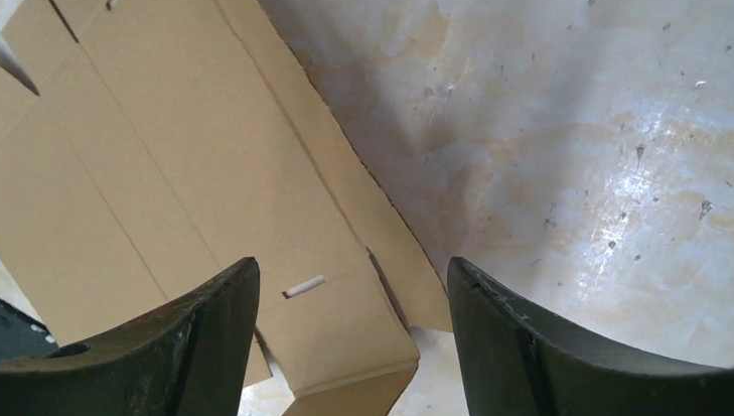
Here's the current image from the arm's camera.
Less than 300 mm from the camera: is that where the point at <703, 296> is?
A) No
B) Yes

B) Yes

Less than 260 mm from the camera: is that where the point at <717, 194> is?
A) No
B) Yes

B) Yes

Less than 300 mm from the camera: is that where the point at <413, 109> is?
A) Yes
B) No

A) Yes

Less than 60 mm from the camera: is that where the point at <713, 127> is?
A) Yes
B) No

B) No

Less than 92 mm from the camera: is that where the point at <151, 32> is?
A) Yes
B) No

B) No

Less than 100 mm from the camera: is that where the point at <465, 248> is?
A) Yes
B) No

B) No

